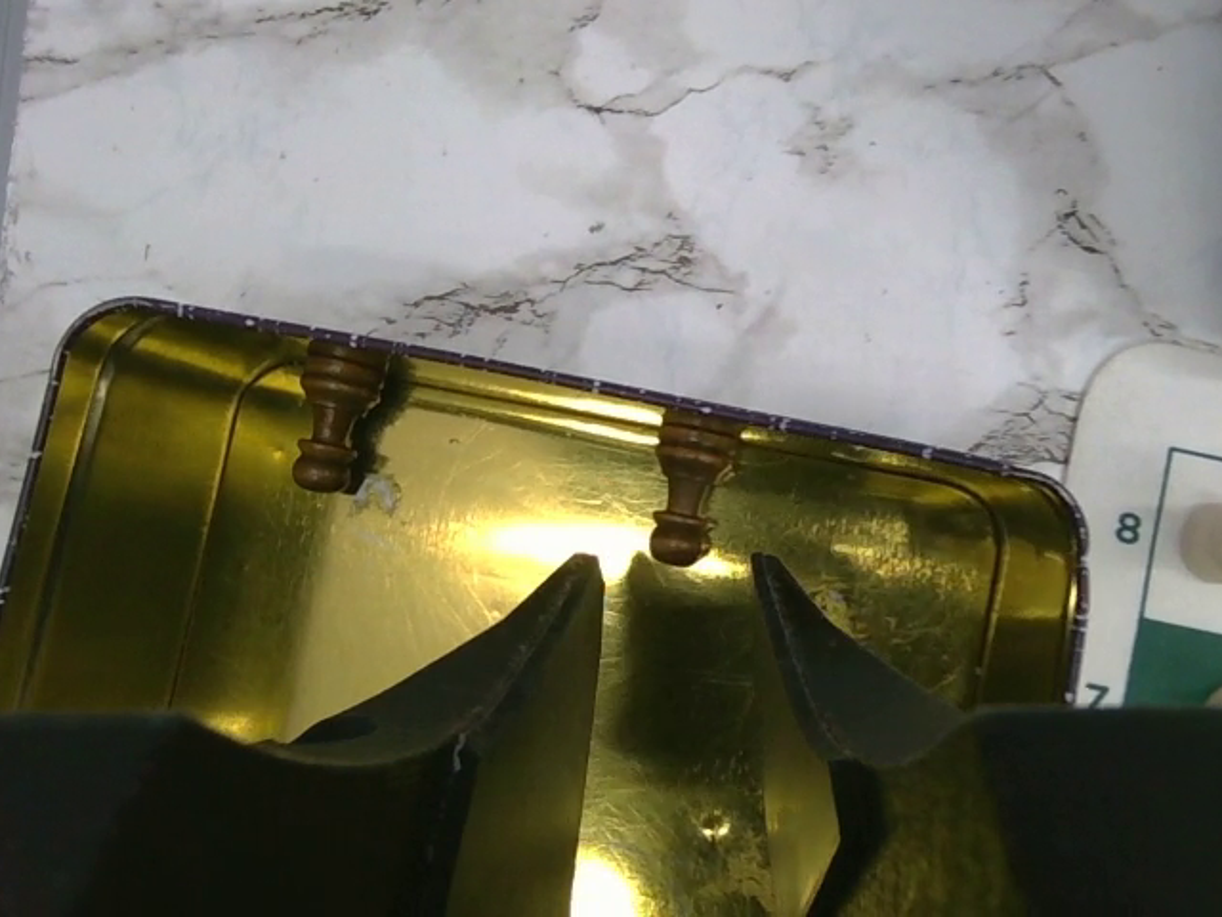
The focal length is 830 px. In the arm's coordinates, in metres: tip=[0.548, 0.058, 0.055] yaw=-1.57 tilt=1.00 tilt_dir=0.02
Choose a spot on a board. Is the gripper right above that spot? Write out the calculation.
Board: pixel (1209, 428)
Spot straight below the gripper: (680, 573)
Gap right in the image ≈ 0.113 m
Gap up in the image ≈ 0.030 m
Image right, in the arm's axes = (cos(yaw), sin(yaw)) = (cos(-1.57), sin(-1.57)) = (0.001, -1.000)
Image up, in the arm's axes = (-sin(yaw), cos(yaw)) = (1.000, 0.001)
Move = gap right × image right + gap up × image up = 0.113 × (0.001, -1.000) + 0.030 × (1.000, 0.001) = (0.030, -0.113) m
Goal = tip + move = (0.548, 0.058) + (0.030, -0.113) = (0.578, -0.055) m
Length of the move = √(0.030² + (-0.113)²) = 0.117 m
Lined up (within 0.02 m)? 0.117 ≥ 0.02, so no
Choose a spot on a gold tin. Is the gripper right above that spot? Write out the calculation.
Gold tin: pixel (226, 597)
Spot straight below the gripper: (680, 573)
Gap right in the image ≈ -0.100 m
Gap up in the image ≈ -0.005 m
Image right, in the arm's axes = (cos(yaw), sin(yaw)) = (cos(-1.57), sin(-1.57)) = (0.001, -1.000)
Image up, in the arm's axes = (-sin(yaw), cos(yaw)) = (1.000, 0.001)
Move = gap right × image right + gap up × image up = -0.100 × (0.001, -1.000) + (-0.005) × (1.000, 0.001) = (-0.005, 0.100) m
Goal = tip + move = (0.548, 0.058) + (-0.005, 0.100) = (0.543, 0.158) m
Length of the move = √((-0.005)² + 0.100²) = 0.100 m
Lined up (within 0.02 m)? 0.100 ≥ 0.02, so no
